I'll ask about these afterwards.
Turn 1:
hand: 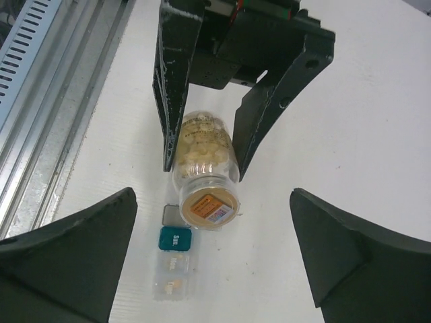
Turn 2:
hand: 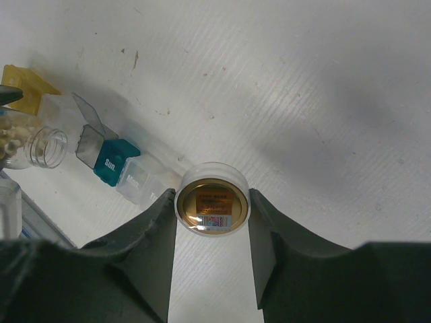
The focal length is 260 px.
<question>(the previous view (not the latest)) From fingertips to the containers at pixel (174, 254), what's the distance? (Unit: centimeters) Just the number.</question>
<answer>20.7</answer>
